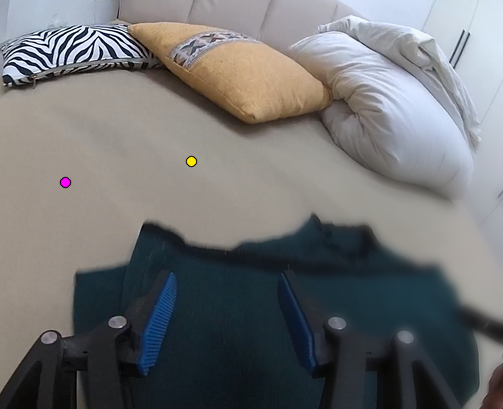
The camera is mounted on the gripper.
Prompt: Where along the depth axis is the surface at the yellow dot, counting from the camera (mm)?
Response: approx. 273 millimetres

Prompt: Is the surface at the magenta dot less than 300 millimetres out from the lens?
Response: yes

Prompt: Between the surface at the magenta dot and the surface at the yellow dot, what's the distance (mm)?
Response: approx. 141 millimetres

